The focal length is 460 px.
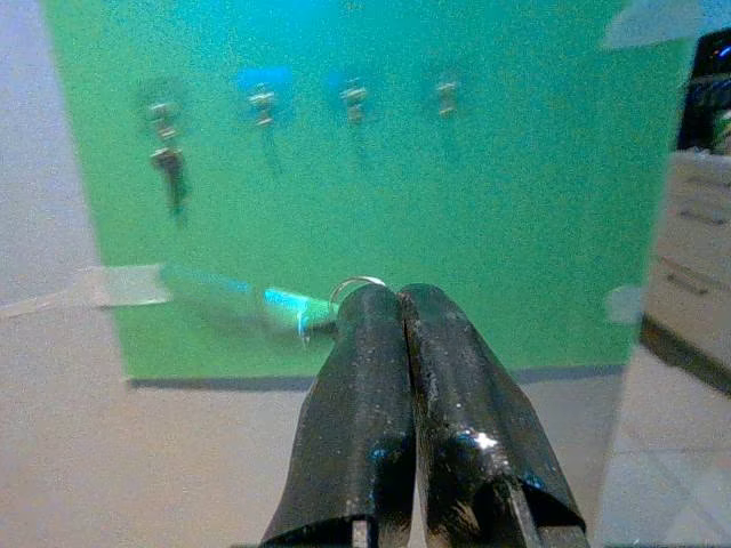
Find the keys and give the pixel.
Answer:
(322, 330)

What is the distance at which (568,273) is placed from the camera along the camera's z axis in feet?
1.534

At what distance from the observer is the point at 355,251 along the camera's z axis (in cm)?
45.4

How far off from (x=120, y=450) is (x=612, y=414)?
1.874 ft

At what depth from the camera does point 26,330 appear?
48.6 cm

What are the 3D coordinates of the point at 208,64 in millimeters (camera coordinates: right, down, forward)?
(-138, -178, 403)

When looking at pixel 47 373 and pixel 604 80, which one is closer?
pixel 604 80

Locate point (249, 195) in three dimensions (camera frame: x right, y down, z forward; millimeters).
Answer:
(-110, -69, 436)

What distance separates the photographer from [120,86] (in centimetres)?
40.8

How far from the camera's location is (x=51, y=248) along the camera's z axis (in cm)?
45.5

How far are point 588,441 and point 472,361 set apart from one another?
1.852 ft

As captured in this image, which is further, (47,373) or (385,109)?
(47,373)

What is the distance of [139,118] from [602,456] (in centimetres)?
61.8

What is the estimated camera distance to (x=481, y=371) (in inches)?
2.59

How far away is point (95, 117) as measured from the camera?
1.364ft

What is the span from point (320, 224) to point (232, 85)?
0.479 feet

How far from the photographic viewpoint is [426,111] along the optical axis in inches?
16.35
